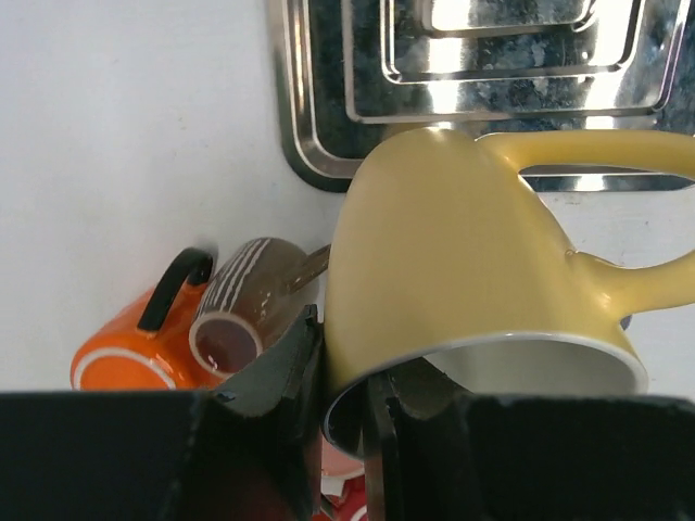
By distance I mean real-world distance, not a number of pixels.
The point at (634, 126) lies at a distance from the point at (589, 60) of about 0.046 m.
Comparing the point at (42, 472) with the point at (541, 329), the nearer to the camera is the point at (42, 472).
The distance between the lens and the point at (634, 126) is 0.237 m.
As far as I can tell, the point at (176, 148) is 0.278 m from the camera.
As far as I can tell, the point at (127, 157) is 0.284 m from the camera.
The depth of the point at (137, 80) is 0.265 m.
